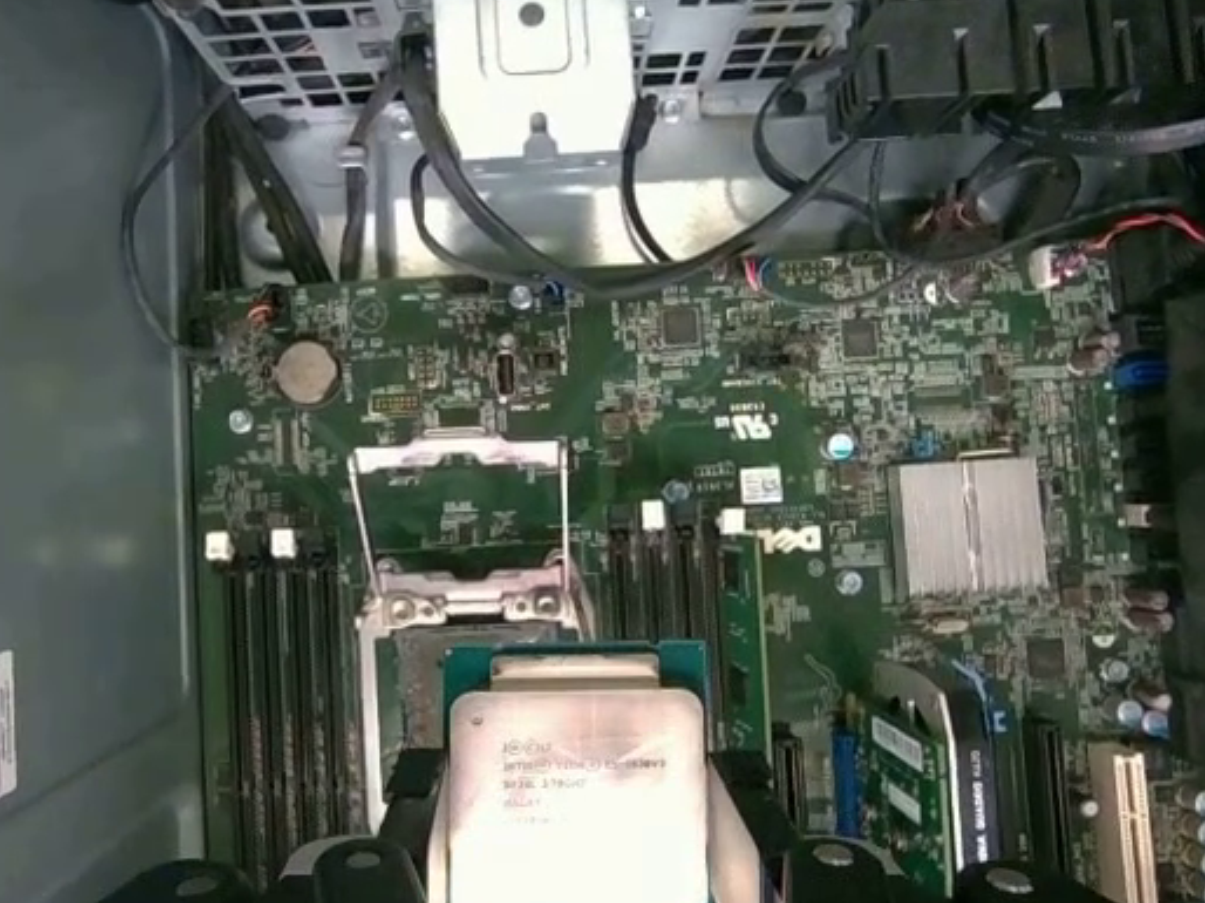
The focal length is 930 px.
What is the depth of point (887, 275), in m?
0.30
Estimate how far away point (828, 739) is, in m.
0.29
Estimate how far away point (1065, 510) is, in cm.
29.8
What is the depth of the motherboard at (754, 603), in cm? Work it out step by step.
True span ~ 30.6 cm
Endpoints: (198, 603), (1168, 603)
Span in pixels = 1168 - 198 = 970 px
Depth = focal length * true span / span in pixels = 930 * 30.6 / 970 = 29.3 cm
